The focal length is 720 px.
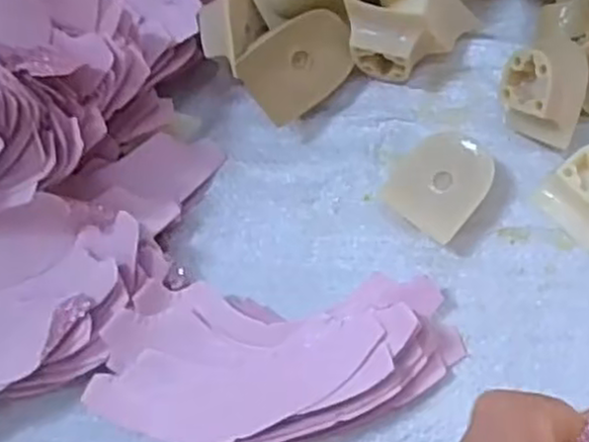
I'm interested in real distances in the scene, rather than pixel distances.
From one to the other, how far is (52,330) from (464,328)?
0.565ft

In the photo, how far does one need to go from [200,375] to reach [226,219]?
0.084 meters

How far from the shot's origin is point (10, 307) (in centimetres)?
35.1

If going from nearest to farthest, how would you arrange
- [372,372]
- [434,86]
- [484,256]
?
[372,372] → [484,256] → [434,86]

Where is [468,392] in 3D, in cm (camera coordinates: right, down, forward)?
(7.6, 7.5, 30.9)

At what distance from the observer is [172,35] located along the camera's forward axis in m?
0.363

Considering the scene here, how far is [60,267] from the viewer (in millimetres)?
352

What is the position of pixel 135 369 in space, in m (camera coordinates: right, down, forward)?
(-0.062, 0.061, 0.326)

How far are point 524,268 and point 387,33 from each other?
131 millimetres

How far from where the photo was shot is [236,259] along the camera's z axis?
365 mm

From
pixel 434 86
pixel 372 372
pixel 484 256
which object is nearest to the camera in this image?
pixel 372 372

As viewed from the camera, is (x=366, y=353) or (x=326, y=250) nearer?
(x=366, y=353)

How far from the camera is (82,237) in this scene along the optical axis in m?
0.356

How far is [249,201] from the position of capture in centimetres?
37.2

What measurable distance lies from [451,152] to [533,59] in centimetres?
5.7

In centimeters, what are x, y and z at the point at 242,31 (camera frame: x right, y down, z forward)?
(-2.3, -9.2, 36.3)

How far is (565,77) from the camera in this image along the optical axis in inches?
12.23

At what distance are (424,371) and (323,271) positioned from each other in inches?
2.78

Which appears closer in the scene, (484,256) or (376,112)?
(484,256)

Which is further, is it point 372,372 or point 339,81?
point 339,81

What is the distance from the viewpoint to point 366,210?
0.355 meters

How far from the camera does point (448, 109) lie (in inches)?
14.30

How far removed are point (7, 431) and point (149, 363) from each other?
0.078 metres
